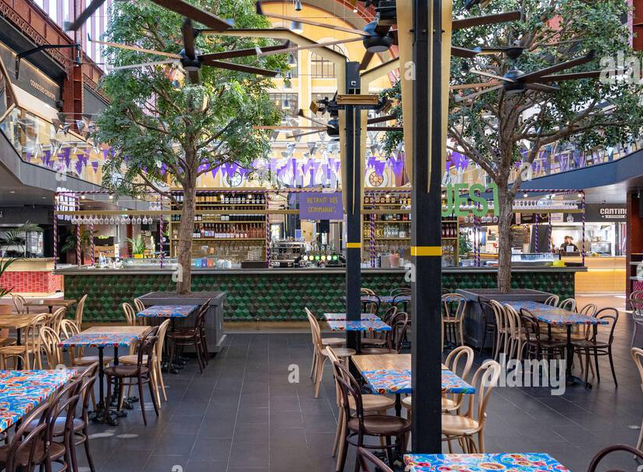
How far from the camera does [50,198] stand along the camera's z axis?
48.8 ft

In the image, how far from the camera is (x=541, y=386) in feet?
23.4

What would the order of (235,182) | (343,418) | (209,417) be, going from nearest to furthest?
1. (343,418)
2. (209,417)
3. (235,182)

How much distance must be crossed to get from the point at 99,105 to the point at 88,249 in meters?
7.26

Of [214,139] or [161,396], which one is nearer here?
[161,396]

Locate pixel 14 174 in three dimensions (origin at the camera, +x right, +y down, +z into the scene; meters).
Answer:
(-5.04, -1.01, 9.56)

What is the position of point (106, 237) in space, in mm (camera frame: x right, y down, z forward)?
(-7083, 58, 19424)

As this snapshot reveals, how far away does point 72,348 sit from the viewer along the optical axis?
7.21m

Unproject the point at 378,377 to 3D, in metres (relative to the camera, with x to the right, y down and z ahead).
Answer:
(0.40, 1.00, 4.31)

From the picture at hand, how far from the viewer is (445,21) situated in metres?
3.67

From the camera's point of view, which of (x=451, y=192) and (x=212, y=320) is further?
(x=451, y=192)

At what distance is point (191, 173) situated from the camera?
30.0 feet

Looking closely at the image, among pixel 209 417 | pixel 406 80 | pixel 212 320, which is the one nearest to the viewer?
pixel 406 80

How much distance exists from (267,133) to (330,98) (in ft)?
7.03

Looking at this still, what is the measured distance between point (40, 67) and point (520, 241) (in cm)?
1532

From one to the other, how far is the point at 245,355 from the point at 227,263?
321 centimetres

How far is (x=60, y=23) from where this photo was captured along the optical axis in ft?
58.8

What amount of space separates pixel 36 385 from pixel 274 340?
6.23m

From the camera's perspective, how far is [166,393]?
6.67 meters

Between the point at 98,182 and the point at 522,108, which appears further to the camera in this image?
the point at 98,182

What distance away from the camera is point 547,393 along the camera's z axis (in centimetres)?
678

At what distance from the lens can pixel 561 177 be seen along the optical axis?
52.4 ft

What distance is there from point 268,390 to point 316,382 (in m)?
0.58
